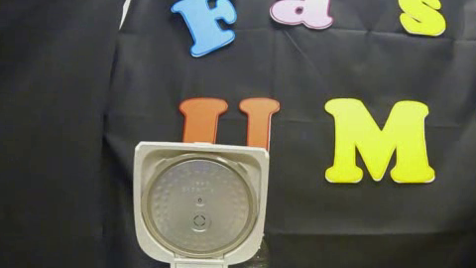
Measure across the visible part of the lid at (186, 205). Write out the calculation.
Real size ≈ 22.1 cm
Edge pixels: (134, 204), (264, 208)
Size in the image = √((264 − 134)² + (208 − 204)²) = 130 px
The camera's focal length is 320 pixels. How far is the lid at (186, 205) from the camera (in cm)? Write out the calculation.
Distance from the camera = focal length × real size ÷ size in the image = 320 × 22.1 ÷ 130 = 54.4 cm
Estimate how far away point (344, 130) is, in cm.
90.4
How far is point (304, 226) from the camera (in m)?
0.876
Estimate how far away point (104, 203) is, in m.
0.877
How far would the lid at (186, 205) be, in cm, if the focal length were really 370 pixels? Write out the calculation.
Distance from the camera = focal length × real size ÷ size in the image = 370 × 22.1 ÷ 130 = 62.9 cm
